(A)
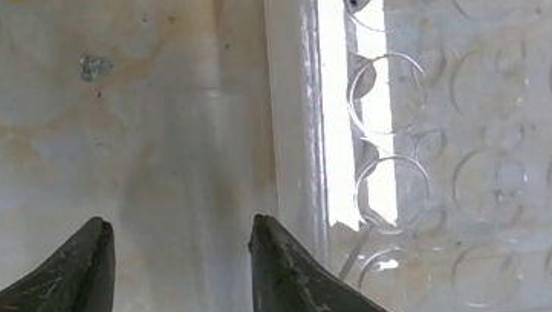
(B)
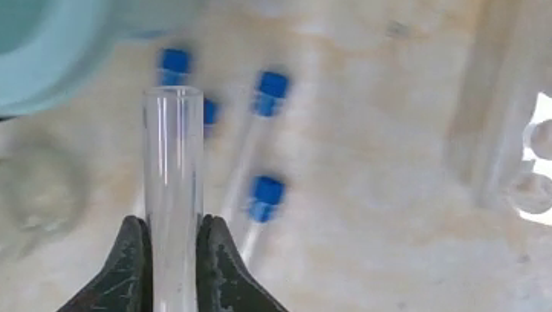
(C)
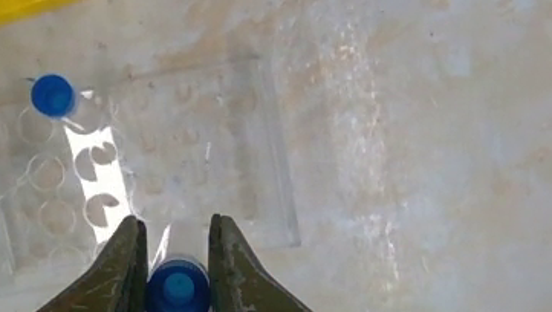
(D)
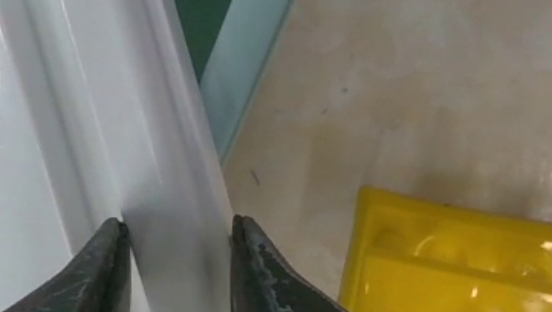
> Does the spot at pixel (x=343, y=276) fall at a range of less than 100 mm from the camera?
nope
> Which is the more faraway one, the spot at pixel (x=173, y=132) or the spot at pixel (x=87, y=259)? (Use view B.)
spot at pixel (x=87, y=259)
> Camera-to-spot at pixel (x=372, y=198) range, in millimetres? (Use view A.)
164
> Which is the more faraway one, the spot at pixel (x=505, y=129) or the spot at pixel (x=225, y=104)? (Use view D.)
spot at pixel (x=505, y=129)
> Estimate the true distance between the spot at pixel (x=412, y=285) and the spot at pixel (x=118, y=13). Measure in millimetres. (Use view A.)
98
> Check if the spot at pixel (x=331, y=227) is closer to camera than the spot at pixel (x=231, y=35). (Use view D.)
nope
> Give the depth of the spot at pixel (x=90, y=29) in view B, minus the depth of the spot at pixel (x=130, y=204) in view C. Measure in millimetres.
-158
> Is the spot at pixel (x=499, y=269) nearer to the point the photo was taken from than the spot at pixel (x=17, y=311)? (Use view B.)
yep
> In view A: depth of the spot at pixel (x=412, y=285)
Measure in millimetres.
171
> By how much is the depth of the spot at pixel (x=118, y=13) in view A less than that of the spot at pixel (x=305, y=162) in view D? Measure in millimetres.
158
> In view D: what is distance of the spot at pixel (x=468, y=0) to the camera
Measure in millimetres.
281
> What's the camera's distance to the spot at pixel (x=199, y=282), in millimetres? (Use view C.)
120
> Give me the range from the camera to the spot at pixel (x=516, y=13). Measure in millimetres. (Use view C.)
298
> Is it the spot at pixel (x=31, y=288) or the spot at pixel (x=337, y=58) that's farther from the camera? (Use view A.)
spot at pixel (x=337, y=58)
